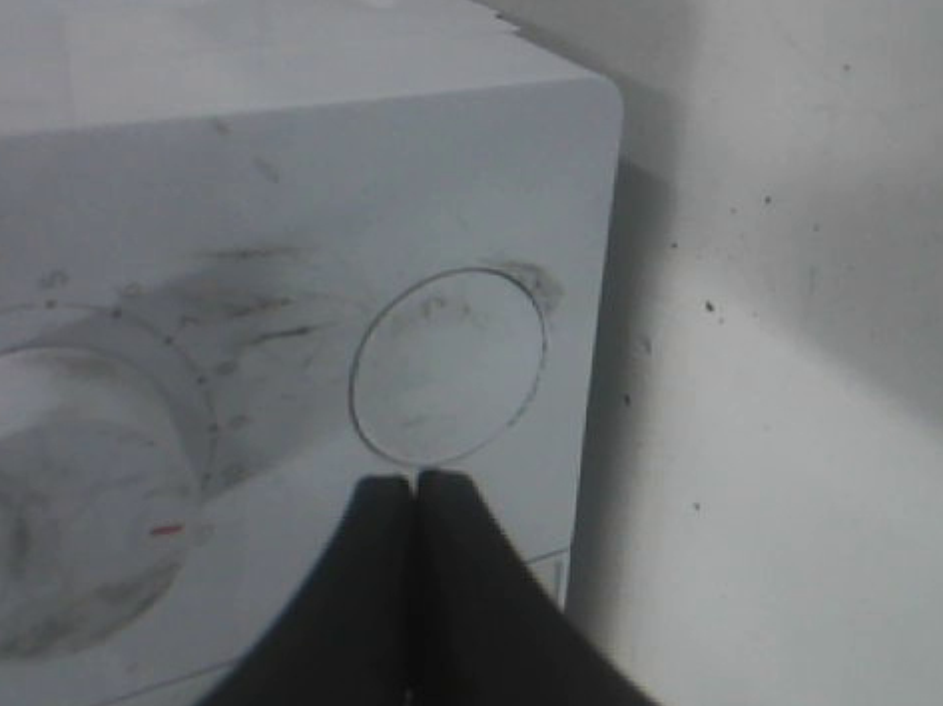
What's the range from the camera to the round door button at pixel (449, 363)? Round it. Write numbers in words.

sixteen centimetres

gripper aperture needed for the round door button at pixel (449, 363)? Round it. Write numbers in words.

four centimetres

